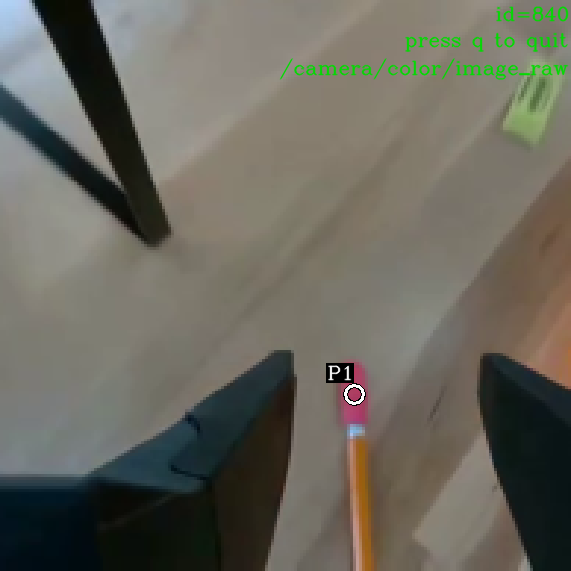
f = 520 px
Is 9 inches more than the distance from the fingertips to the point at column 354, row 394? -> Yes
